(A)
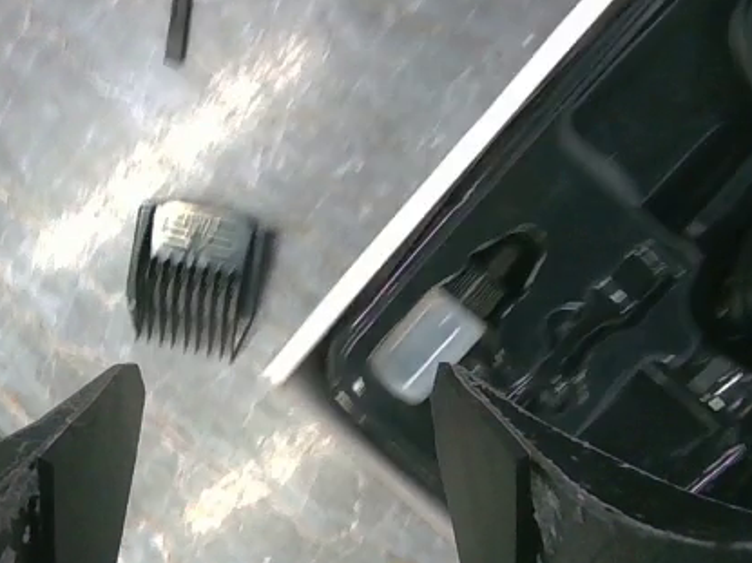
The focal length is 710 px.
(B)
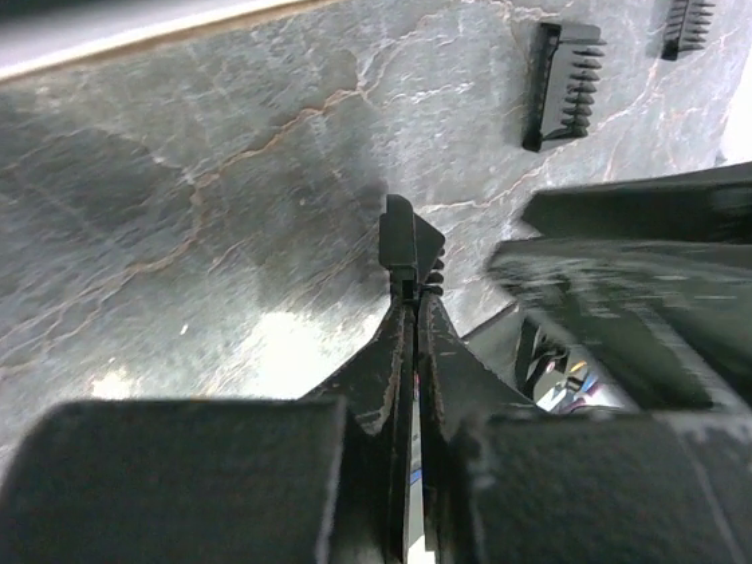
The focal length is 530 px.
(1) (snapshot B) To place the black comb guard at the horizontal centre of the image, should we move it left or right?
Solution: left
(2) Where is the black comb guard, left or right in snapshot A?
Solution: left
